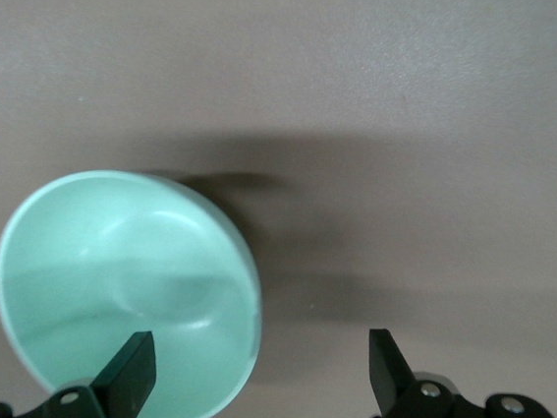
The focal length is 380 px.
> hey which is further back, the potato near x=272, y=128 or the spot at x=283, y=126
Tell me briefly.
This image doesn't seem to have a potato in it.
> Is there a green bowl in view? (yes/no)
Yes
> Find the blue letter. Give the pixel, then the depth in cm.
I'd need a view that shows the blue letter, and this one doesn't.
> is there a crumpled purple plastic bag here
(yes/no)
No
